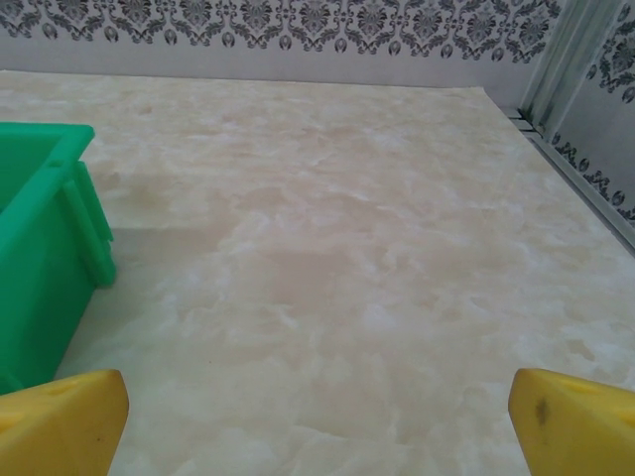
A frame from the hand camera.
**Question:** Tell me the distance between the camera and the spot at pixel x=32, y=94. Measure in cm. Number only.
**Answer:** 37.9

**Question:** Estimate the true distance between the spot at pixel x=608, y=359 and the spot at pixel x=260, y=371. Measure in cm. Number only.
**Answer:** 18.2

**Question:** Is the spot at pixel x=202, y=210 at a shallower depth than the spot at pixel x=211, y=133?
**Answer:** Yes

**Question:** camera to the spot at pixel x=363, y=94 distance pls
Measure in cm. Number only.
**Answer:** 43.2

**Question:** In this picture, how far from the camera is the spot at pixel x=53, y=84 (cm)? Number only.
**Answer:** 39.8

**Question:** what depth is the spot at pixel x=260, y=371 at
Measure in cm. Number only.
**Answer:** 18.7

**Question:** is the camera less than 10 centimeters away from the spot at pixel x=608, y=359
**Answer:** No

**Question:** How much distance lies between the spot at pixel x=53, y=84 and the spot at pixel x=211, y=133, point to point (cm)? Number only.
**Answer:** 19.7

